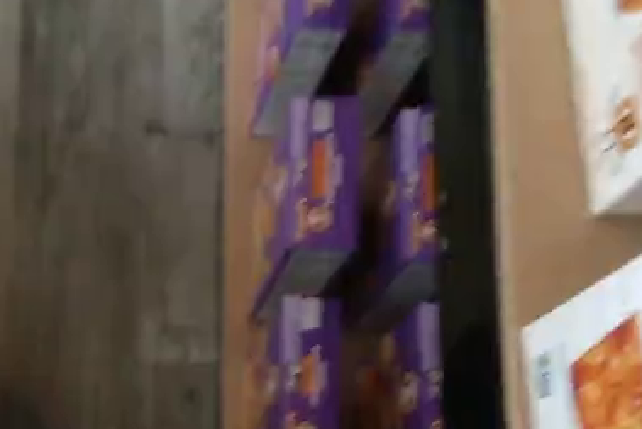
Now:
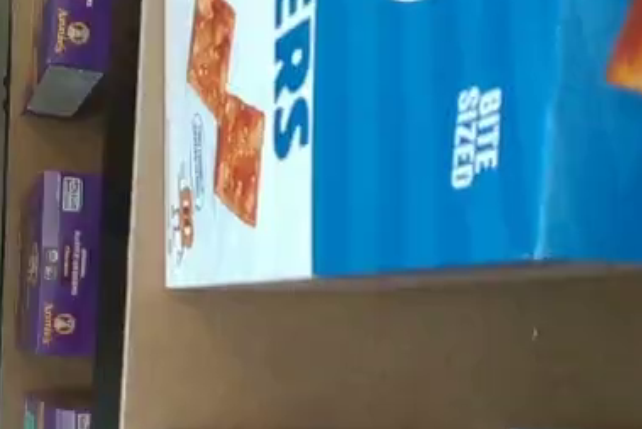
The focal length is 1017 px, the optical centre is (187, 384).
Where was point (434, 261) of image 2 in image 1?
out of view
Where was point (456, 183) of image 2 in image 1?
out of view
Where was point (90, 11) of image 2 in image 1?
[315, 413]
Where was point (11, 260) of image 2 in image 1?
out of view
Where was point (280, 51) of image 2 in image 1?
out of view
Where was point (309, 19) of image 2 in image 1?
out of view
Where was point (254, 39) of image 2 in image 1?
out of view
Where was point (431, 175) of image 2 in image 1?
out of view
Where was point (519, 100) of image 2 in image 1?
out of view
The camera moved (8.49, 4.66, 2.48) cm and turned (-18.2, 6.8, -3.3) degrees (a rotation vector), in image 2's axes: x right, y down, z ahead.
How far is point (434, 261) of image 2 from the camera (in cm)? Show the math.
Match in image 1: out of view, so can't triangulate
Depth: about 15.3 cm
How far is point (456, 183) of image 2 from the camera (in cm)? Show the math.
Match in image 1: out of view, so can't triangulate
Depth: about 14.7 cm
